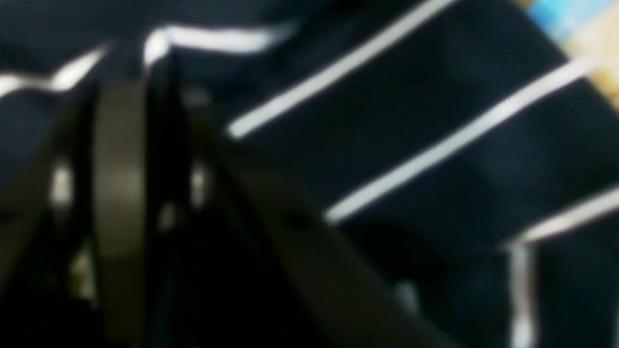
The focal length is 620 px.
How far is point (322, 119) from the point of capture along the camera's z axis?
0.13m

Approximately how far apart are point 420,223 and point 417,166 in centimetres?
1.1

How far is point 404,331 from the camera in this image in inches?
2.70

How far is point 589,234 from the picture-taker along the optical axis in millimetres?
138

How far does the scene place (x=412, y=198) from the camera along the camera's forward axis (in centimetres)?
12.8

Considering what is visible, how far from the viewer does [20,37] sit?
11.9 cm

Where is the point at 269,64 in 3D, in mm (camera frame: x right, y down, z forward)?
(-9, -22, 127)

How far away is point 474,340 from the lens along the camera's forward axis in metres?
0.13

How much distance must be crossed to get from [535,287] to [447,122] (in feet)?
0.12

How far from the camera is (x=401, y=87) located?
0.428ft

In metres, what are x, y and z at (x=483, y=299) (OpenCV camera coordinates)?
(0.032, 0.024, 0.132)

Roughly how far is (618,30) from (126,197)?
120 mm

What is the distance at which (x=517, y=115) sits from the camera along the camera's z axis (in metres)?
0.13

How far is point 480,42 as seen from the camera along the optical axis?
136 millimetres

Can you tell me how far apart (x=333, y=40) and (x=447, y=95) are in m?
0.03

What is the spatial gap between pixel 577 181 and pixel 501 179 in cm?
1.6

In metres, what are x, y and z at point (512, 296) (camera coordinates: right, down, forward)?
(0.037, 0.024, 0.133)
